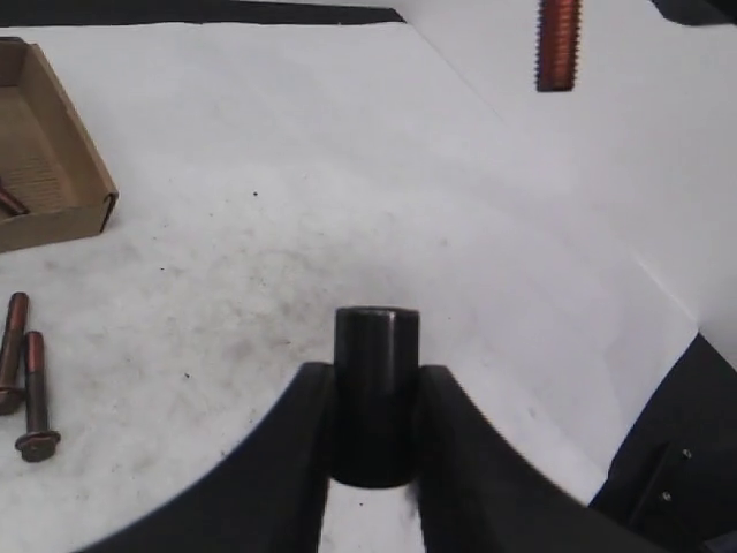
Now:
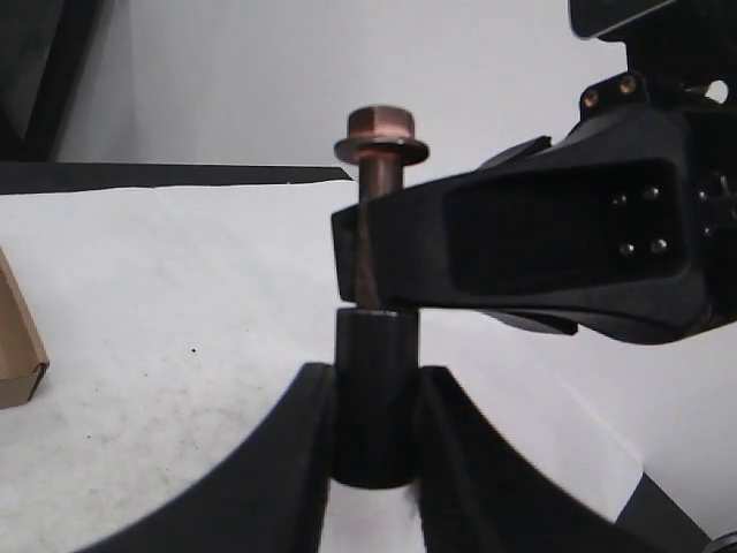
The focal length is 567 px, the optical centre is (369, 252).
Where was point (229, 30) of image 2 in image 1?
out of view
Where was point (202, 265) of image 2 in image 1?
[256, 108]
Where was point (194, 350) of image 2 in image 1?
[255, 194]
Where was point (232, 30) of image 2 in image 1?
out of view
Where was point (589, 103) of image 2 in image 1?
moved
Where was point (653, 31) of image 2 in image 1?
moved
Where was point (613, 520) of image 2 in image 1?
[666, 373]
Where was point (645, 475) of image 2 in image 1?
[699, 335]
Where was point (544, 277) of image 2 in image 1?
moved
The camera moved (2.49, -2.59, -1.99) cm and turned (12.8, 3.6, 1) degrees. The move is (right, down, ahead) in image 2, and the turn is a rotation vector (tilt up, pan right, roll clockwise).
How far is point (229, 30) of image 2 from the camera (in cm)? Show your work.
Same point in image 1: out of view, so can't triangulate
Depth ≈ 104.7 cm
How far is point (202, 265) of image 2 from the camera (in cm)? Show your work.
Same point in image 1: (256, 108)
Lens distortion: small
Corrected for the turn = (256, 108) rotated by (-12.8, -3.6, -1) degrees = (221, 239)
Parallax in y = 239 − 265 = -26 px
Pixels from centre = 239 − 252 = -13 px
Depth = (focal length × move down − pixels from centre × move ahead) ÷ parallax = (567 × (-2.59) − (-13) × (-1.99)) ÷ (-26) = (-1468.53 − 25.87) ÷ (-26) = -1494.4 ÷ (-26) = 57.5 cm
